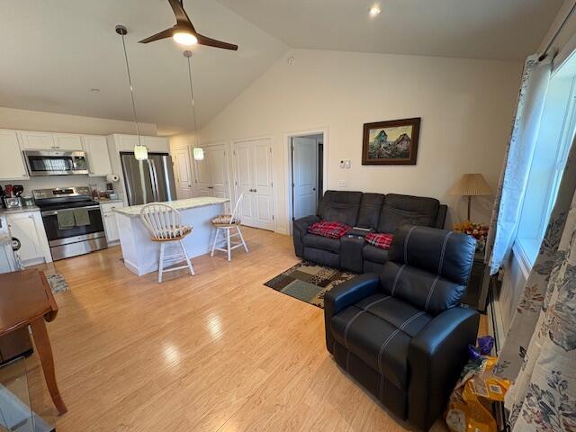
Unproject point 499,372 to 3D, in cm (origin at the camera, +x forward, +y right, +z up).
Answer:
(111, 99, -73)

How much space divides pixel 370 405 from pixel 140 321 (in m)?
2.12

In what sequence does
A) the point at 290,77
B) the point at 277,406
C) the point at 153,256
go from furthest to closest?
1. the point at 290,77
2. the point at 153,256
3. the point at 277,406

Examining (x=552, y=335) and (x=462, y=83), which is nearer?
(x=552, y=335)

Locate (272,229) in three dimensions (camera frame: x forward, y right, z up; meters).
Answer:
(5.24, -0.34, -0.31)

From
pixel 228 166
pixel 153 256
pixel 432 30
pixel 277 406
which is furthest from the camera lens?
pixel 228 166

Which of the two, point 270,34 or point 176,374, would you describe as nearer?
point 176,374

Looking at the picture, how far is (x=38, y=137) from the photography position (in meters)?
3.86

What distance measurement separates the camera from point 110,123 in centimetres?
488

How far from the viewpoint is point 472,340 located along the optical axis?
144cm

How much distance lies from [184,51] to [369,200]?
3511 mm

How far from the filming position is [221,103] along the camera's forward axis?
5.22 meters

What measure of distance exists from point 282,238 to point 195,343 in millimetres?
2896

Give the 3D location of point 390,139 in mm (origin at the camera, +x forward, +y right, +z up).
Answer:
(3424, 1461, 1100)

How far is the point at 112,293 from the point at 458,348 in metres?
3.38

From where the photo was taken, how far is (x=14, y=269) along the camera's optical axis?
2260 millimetres

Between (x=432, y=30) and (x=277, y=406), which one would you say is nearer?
(x=277, y=406)

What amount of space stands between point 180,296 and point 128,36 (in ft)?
10.9

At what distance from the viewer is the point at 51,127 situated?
422 centimetres

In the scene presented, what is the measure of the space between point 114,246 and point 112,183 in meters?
1.30

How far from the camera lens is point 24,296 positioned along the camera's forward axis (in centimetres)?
133

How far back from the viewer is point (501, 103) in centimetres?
265

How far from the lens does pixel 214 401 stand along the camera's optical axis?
154 centimetres
